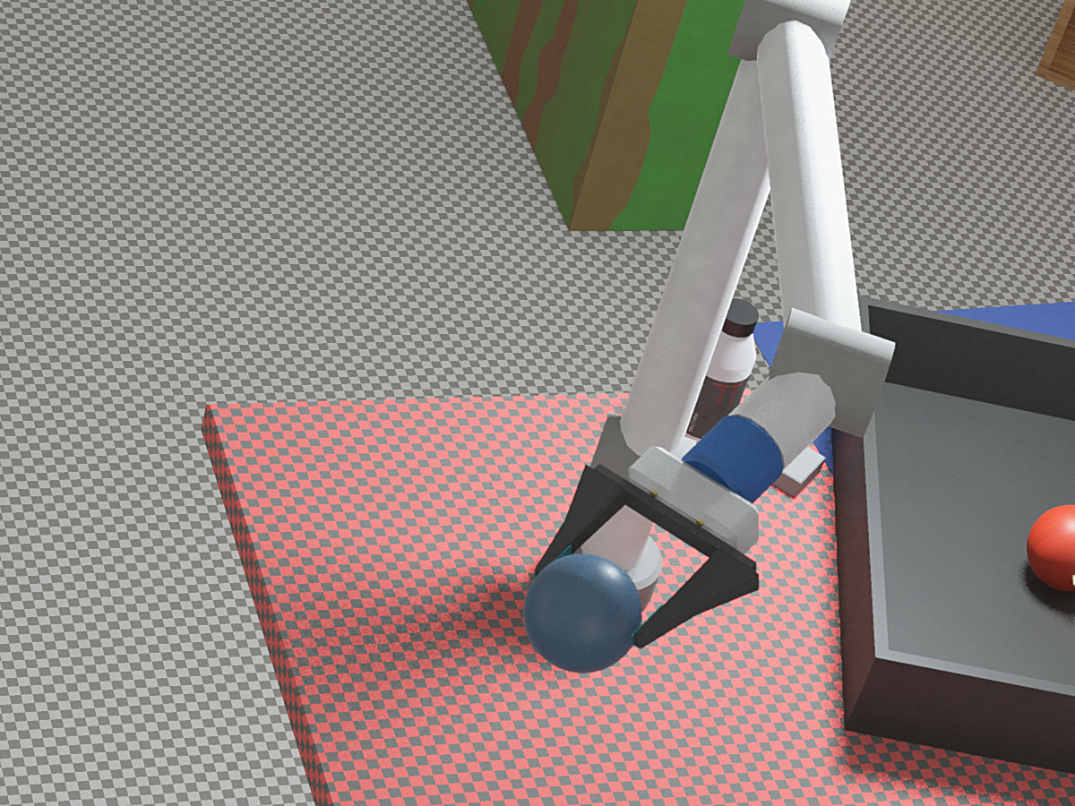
[request] distance from camera to the ball seen at (582, 613) in meters? Tell me briefly.
[reply] The range from the camera to the ball seen at (582, 613) is 1.78 meters.
[request] What's the distance between the ball seen at (582, 613) and pixel (979, 359) in meters? Tell me briefly.
[reply] The 3D distance between the ball seen at (582, 613) and pixel (979, 359) comes to 0.86 meters.
[request] How far away does pixel (957, 590) sit from the point where this was shot in meters? Tell me briefly.
[reply] In this image, the depth of pixel (957, 590) is roughly 2.41 meters.
[request] How far is pixel (979, 359) from me, looking through this camera in meters? Tell me briefly.
[reply] The z-distance from the camera to pixel (979, 359) is 2.56 meters.
